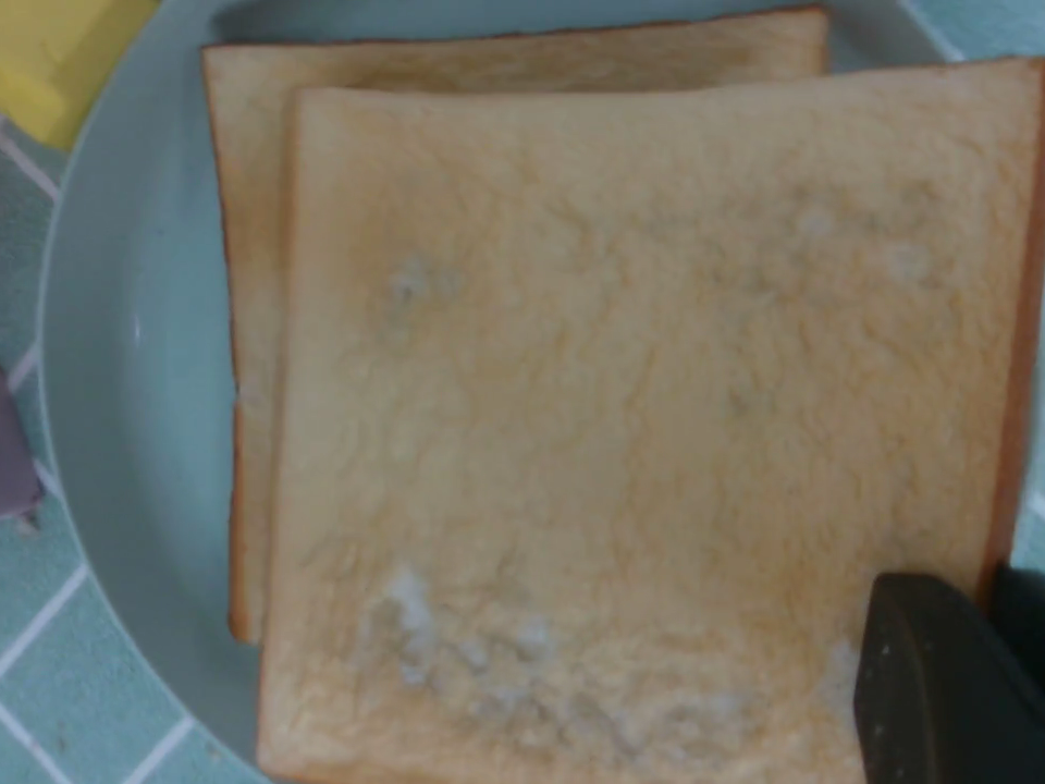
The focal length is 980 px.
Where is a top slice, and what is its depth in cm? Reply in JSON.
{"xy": [638, 414], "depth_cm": 12.7}
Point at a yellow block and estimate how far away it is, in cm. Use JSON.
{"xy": [16, 54], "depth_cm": 18.4}
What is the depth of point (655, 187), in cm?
12.6
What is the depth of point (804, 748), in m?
0.123
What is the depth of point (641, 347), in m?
0.127
